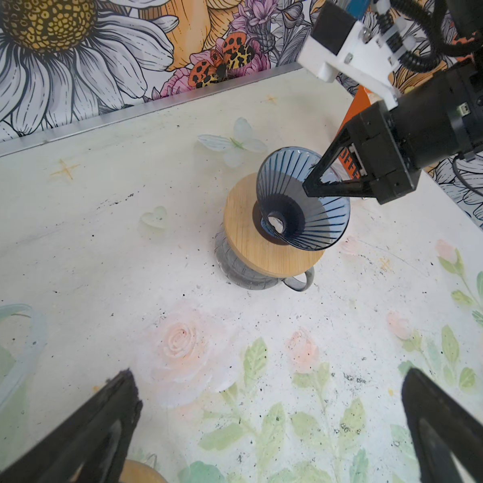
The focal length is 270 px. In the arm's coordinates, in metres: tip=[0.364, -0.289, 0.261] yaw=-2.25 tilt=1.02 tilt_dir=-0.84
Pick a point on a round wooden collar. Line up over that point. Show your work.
Round wooden collar: pixel (250, 247)
Where the gripper would land: (214, 400)
Gap right in the picture ≈ 0.015 m
Gap up in the picture ≈ 0.123 m
Picture right, in the arm's axes = (cos(yaw), sin(yaw)) = (cos(-2.25), sin(-2.25)) = (-0.628, -0.778)
Picture up, in the arm's axes = (-sin(yaw), cos(yaw)) = (0.778, -0.628)
Move = gap right × picture right + gap up × picture up = 0.015 × (-0.628, -0.778) + 0.123 × (0.778, -0.628) = (0.086, -0.089) m
Goal = tip + move = (0.364, -0.289) + (0.086, -0.089) = (0.450, -0.378) m
Length of the move = √(0.086² + (-0.089)²) = 0.124 m
Lined up to begin with (within 0.02 m)? 0.124 ≥ 0.02, so no
